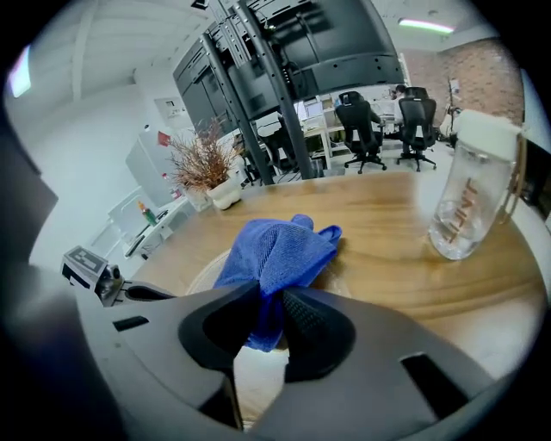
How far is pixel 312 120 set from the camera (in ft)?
6.04

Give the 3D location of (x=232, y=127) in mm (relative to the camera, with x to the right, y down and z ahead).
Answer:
(-221, -514, 624)

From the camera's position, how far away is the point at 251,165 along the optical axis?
262.5 centimetres

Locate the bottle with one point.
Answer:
[469,195]

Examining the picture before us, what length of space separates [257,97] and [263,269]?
2.221 feet

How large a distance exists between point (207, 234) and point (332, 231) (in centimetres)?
32.3

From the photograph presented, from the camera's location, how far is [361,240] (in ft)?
0.55

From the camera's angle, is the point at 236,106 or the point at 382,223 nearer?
the point at 382,223

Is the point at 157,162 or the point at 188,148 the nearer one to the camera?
the point at 188,148

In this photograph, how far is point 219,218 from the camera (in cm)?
39.8

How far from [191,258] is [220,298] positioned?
0.28 m

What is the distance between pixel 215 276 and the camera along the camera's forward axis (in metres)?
0.21

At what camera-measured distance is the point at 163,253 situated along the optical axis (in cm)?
36.9

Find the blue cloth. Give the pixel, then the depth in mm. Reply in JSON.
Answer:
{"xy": [277, 247], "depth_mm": 114}

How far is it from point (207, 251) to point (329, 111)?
10.562 ft

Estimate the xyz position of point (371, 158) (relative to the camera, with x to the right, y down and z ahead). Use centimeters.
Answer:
(162.1, -98.3, 172.1)

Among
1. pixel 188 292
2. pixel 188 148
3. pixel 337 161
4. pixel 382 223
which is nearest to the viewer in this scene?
pixel 382 223

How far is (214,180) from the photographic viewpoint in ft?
1.23

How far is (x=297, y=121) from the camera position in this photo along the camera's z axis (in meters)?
0.41
